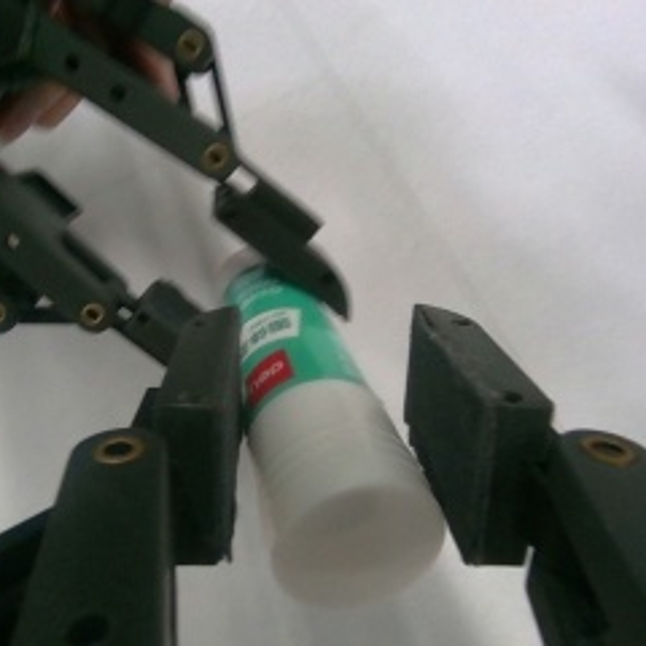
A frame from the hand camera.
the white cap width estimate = 21 millimeters
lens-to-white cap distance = 74 millimeters
